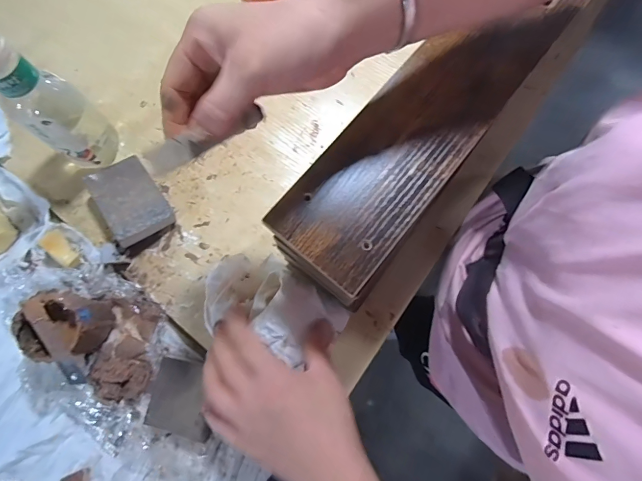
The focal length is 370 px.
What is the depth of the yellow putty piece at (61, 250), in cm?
44.6
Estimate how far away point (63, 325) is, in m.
0.364
